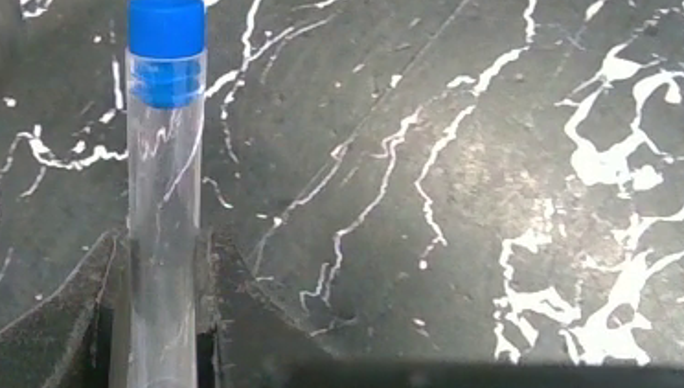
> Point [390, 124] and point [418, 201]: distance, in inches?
It's about 1.0 inches.
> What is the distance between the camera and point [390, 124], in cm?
Point [390, 124] sits about 26.1 centimetres away.
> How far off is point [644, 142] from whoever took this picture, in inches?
Close to 10.0 inches.
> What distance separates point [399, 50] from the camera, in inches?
Looks like 10.3 inches.
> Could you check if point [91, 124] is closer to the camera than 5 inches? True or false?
false
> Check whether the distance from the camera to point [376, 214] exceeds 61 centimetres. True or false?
false
